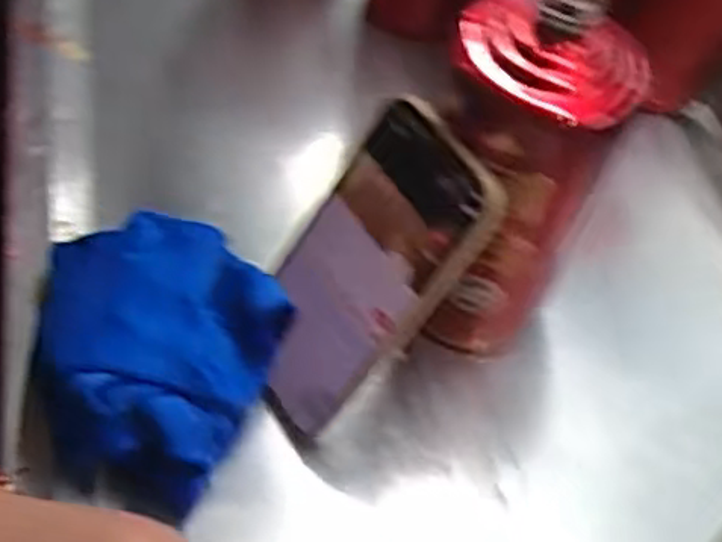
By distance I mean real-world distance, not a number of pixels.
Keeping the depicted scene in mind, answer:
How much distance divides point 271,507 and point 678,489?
198 millimetres

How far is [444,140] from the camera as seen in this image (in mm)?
410

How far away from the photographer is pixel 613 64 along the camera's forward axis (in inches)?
15.85

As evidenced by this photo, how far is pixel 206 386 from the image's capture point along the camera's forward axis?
432 mm

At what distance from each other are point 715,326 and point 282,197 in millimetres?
340

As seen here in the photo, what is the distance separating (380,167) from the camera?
433 millimetres

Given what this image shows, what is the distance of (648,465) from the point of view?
1.625 feet

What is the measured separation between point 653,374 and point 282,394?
0.653 feet

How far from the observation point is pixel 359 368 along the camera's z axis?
0.446 meters

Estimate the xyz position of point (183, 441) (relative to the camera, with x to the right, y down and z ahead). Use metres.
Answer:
(-0.074, 0.072, 0.420)

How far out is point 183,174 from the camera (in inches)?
30.00

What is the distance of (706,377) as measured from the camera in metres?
0.522

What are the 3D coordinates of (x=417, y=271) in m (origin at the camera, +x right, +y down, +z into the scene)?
(0.024, 0.000, 0.424)

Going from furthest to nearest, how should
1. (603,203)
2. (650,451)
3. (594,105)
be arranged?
(603,203) > (650,451) > (594,105)

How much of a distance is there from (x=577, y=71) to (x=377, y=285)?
123 mm

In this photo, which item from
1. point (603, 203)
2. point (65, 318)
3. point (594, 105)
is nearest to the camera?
point (594, 105)

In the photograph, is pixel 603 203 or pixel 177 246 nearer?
pixel 177 246

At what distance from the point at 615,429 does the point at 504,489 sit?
0.221 feet

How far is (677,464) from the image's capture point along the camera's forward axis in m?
0.495

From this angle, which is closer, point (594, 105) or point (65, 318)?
point (594, 105)

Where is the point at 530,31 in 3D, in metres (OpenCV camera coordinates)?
(0.069, -0.097, 0.403)

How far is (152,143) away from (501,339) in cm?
34.9
